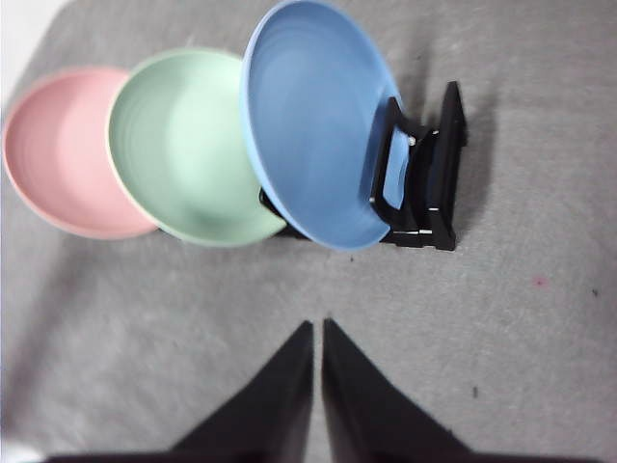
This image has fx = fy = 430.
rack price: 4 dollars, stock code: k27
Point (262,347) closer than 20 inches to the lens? yes
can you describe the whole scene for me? three plain plates in pink, green and blue are lined up in a black rack on a grey, slightly stained surface. the dark tips of a gripper poke in from the bottom of the view.
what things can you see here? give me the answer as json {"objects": ["pink plate", "green plate", "blue plate", "black rack", "grey surface", "dark gripper"]}
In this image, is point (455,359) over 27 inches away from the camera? no
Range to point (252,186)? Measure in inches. about 17.5 inches
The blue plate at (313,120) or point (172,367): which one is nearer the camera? the blue plate at (313,120)
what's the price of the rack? 4 dollars
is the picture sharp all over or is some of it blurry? the middle is fairly clear, but the edges and the part at the bottom look blurry.
